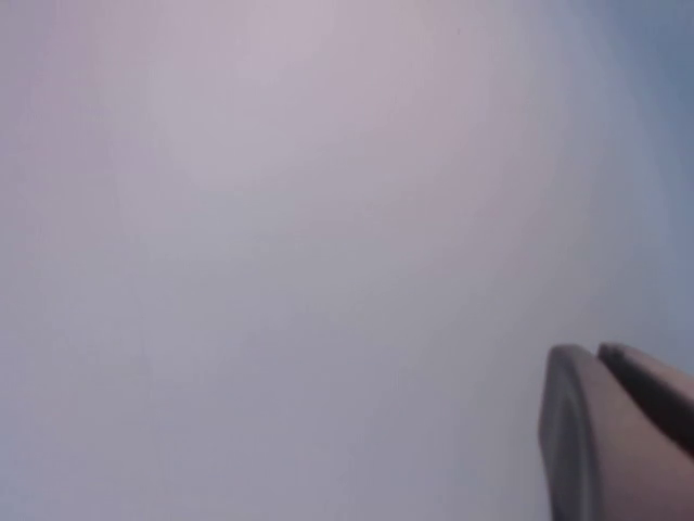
In terms of distance to the camera, which is greater: point (x=287, y=185) or point (x=604, y=460)? Answer in a sentence.
My answer is point (x=287, y=185).
What's the distance to point (x=143, y=74) from the camera position? Tell me briefly.
About 15.9 inches.
How far is point (x=165, y=41) from where the picture was taken? Tell me briefly.
Depth: 16.0 inches.
What is the distance between the camera and point (x=107, y=177)? Answer in a sentence.
I'd say 15.5 inches.
please estimate depth for point (x=259, y=70)
Answer in a sentence.
That's 16.0 inches.
